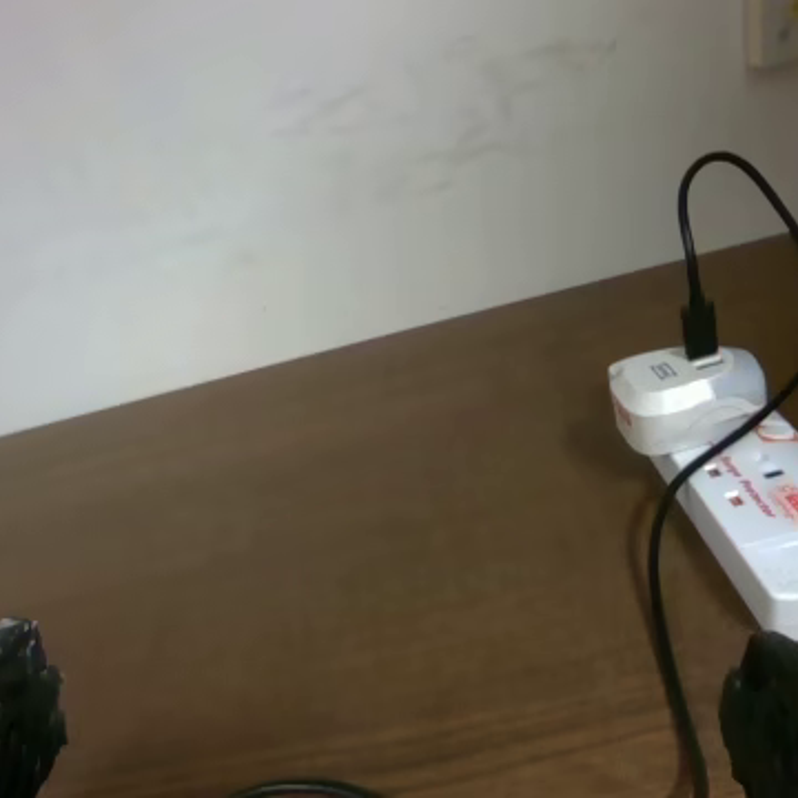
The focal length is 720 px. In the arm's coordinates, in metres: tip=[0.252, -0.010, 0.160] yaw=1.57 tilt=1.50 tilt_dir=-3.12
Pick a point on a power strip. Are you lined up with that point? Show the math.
Power strip: pixel (796, 515)
Spot straight below the gripper: below the image
Gap right in the image ≈ 0.133 m
Gap up in the image ≈ 0.172 m
Image right, in the arm's axes = (cos(yaw), sin(yaw)) = (cos(1.57), sin(1.57)) = (0.001, 1.000)
Image up, in the arm's axes = (-sin(yaw), cos(yaw)) = (-1.000, 0.001)
Move = gap right · image right + gap up · image up = 0.133 · (0.001, 1.000) + 0.172 · (-1.000, 0.001) = (-0.172, 0.133) m
New position = tip + move = (0.252, -0.010) + (-0.172, 0.133) = (0.080, 0.123) m
Distance to move = √((-0.172)² + 0.133²) = 0.217 m
Lined up (within 0.02 m)? 0.217 ≥ 0.02, so no
